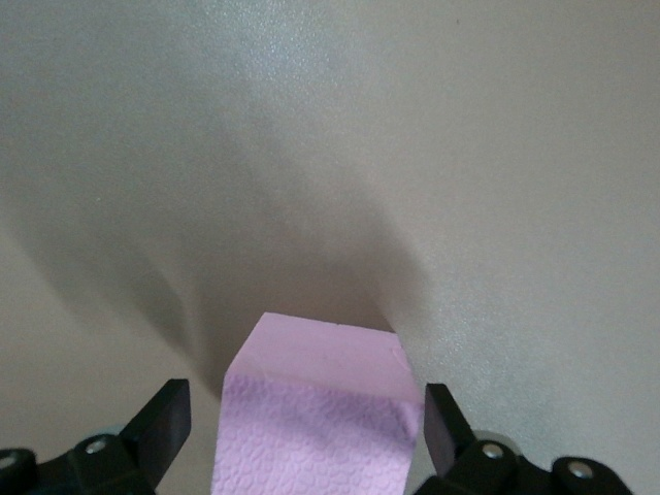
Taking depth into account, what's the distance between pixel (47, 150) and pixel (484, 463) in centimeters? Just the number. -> 19.9
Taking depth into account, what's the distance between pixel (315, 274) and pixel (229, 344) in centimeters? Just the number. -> 5.1
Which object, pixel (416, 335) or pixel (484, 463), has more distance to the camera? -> pixel (416, 335)
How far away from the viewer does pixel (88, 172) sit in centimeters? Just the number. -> 17.0
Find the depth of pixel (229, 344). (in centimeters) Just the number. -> 18.1
